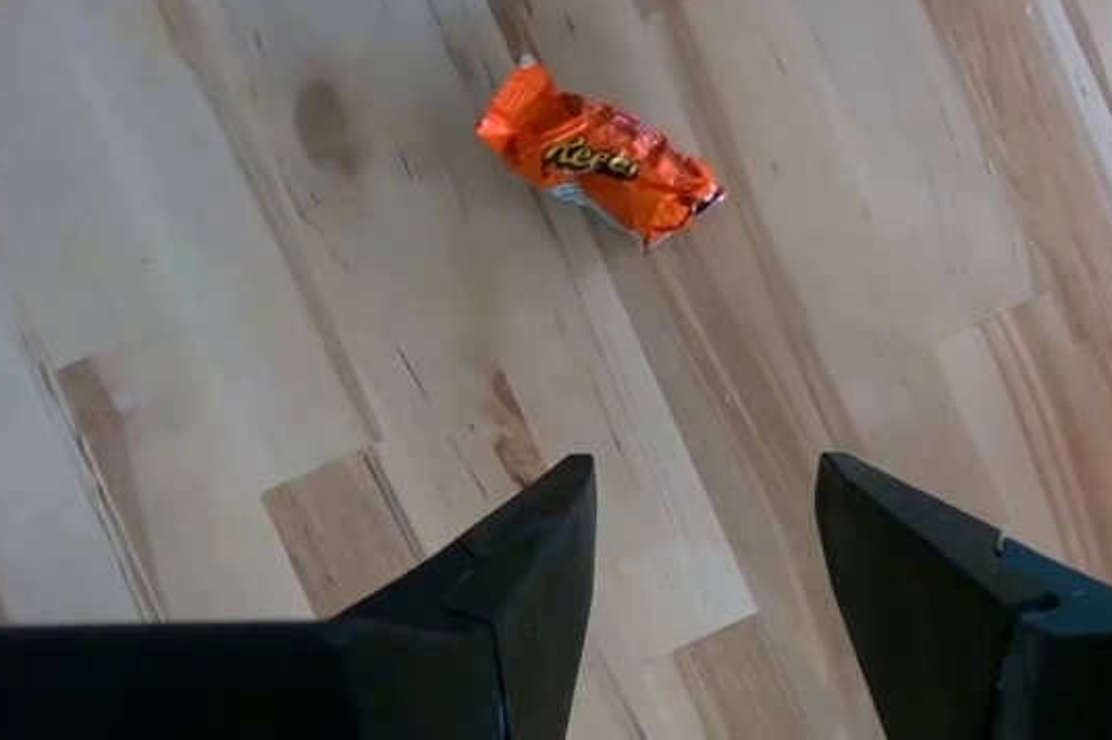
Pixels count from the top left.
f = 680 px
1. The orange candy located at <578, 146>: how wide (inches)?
1.2 inches.
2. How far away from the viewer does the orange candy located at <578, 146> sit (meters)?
0.201 meters.
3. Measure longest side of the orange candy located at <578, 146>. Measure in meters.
0.071 meters.
